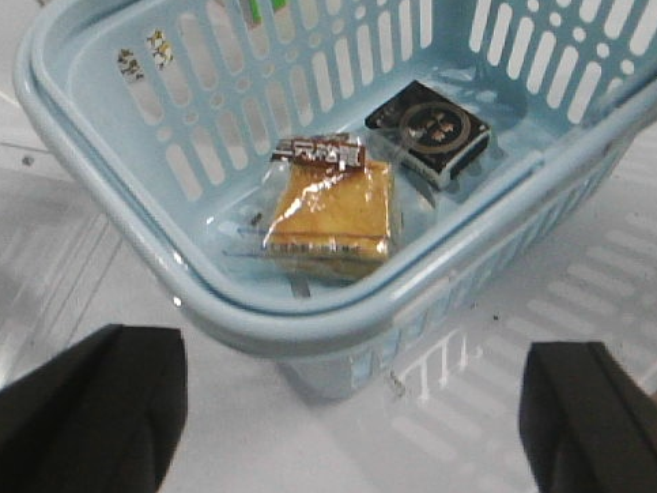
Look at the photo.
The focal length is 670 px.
Okay, the surface at (176, 465) versus the surface at (323, 323): which one's closer to the camera?
Answer:
the surface at (323, 323)
Okay, the surface at (479, 429) versus the surface at (94, 134): which one's closer to the camera?
Answer:
the surface at (94, 134)
Okay, the surface at (99, 176) versus the surface at (369, 416): which one's closer to the camera?
Answer:
the surface at (99, 176)
So how far away from us is the surface at (244, 241) in this picture in inches?
Answer:
about 17.8 in
